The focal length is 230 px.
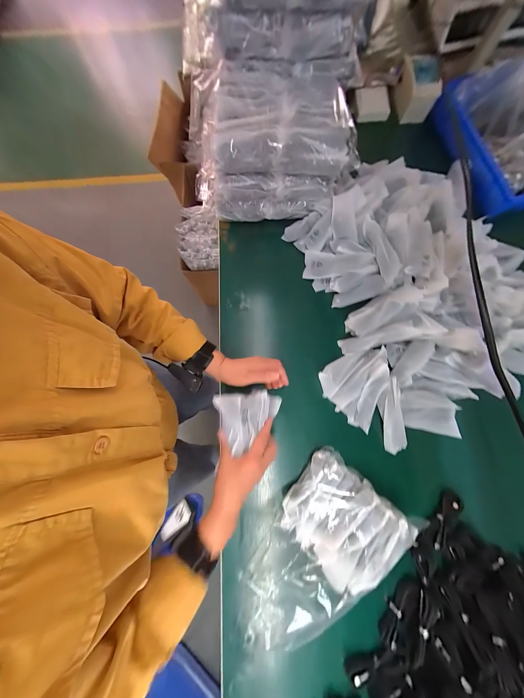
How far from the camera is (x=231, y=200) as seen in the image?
0.524 m

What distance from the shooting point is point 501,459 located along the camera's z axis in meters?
0.515

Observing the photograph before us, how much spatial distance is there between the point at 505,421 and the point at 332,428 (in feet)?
1.334

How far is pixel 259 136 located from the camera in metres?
0.406

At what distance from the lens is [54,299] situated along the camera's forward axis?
191 millimetres

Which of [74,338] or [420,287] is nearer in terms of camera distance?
[74,338]

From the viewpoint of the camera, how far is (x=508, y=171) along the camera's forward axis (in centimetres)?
52.3

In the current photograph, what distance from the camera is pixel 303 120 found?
16.09 inches

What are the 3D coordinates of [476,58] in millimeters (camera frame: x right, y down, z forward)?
(509, -690, 538)

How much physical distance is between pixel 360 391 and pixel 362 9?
2.190 feet

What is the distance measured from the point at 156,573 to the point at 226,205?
2.221 feet

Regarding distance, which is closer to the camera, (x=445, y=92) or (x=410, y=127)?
(x=445, y=92)

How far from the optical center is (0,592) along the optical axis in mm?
131

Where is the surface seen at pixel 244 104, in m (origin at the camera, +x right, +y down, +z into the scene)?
(-0.031, -0.452, 0.419)

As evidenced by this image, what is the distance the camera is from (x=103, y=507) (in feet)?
0.602

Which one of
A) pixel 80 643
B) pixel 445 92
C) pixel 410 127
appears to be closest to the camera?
pixel 80 643

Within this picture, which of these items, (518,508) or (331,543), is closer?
(331,543)

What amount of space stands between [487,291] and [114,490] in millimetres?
683

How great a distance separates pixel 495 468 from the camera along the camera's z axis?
1.691 feet

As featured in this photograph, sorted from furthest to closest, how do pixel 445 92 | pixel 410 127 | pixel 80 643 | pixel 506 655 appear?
pixel 410 127, pixel 445 92, pixel 506 655, pixel 80 643

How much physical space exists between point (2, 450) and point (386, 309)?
565 millimetres

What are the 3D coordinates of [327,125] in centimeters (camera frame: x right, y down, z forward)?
(11.6, -39.4, 40.0)

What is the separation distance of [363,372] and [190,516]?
0.400 m
